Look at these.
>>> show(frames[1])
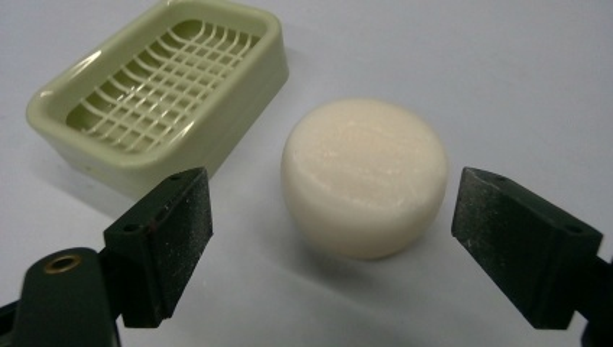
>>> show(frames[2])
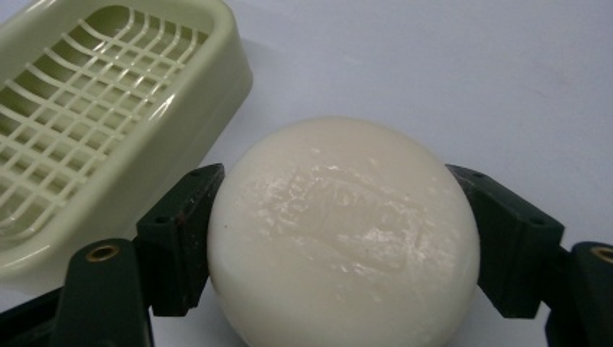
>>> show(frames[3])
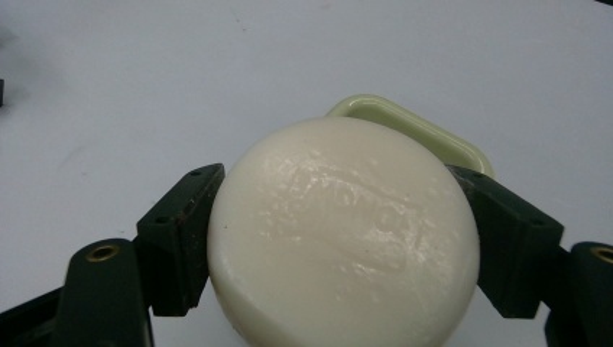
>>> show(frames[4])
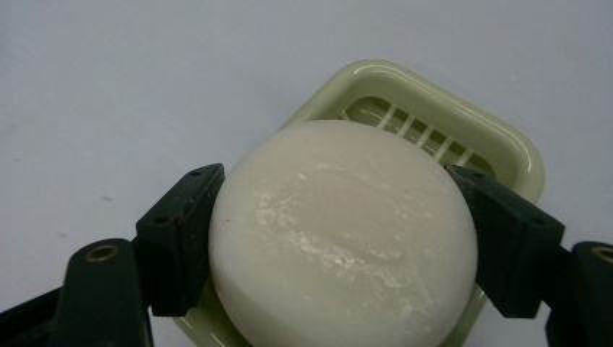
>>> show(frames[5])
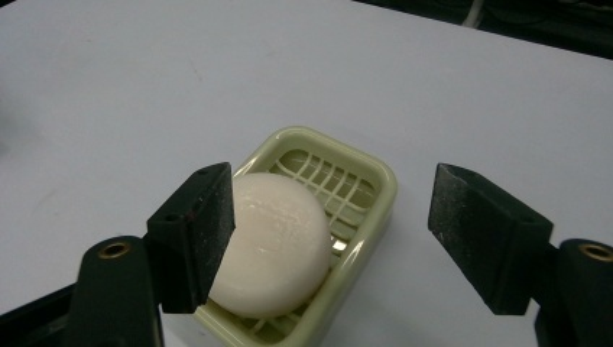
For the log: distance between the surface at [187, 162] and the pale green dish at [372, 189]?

136 mm.

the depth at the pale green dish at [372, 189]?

185 mm.

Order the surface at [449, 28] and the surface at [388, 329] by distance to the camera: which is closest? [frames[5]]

The surface at [388, 329].

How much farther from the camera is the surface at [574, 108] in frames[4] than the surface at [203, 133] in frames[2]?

31 mm.

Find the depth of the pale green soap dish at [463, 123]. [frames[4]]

120 mm.

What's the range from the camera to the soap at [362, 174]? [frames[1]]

115 mm.

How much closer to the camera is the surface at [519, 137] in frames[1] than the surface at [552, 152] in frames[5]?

48 mm.

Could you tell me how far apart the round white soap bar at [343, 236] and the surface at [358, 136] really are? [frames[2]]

25 mm.

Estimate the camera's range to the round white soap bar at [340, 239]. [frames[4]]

65 mm.

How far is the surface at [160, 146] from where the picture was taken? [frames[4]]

153 mm.

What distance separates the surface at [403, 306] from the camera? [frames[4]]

60 mm.

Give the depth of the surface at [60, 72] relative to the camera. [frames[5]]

307 mm.

